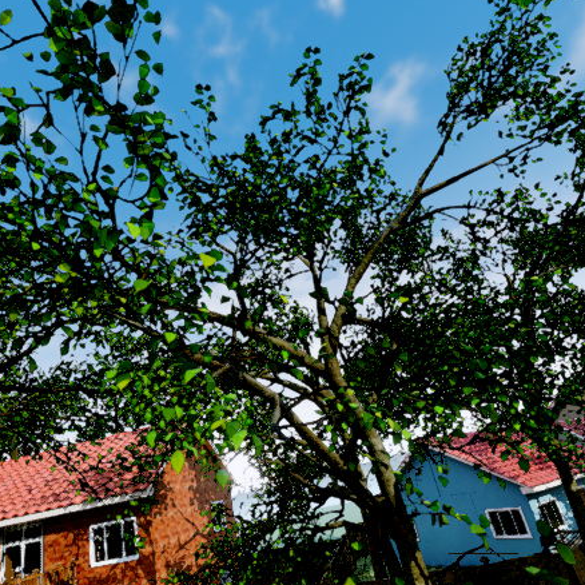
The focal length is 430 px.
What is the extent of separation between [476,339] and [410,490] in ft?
11.9

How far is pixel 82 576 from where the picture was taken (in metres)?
14.5

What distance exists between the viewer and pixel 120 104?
322 cm

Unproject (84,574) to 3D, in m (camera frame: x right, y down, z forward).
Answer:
(-7.70, 10.42, 14.53)

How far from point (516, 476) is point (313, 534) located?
17.6 metres

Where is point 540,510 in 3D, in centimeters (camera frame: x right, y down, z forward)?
(1214, 1093, 2196)

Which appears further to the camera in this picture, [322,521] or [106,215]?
[322,521]

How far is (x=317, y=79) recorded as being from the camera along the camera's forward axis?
6577mm

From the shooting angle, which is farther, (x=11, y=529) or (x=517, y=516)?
(x=517, y=516)

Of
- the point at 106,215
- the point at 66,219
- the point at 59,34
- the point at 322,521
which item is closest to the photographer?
the point at 59,34

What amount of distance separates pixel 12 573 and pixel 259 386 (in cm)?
1767

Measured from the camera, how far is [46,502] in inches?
609

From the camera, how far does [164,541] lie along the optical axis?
1555 cm

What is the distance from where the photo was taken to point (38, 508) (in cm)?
1516

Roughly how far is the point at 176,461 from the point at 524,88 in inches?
481

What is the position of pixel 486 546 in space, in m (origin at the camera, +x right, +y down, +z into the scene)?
(1.18, 1.58, 2.68)

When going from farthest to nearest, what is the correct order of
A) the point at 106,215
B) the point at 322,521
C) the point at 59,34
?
the point at 322,521, the point at 106,215, the point at 59,34

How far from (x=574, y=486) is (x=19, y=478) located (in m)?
24.0

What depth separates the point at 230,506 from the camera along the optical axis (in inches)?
928

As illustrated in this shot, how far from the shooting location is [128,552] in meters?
16.3

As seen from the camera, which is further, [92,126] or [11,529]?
[11,529]

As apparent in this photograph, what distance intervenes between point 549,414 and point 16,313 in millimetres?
7684

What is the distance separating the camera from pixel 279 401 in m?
6.42
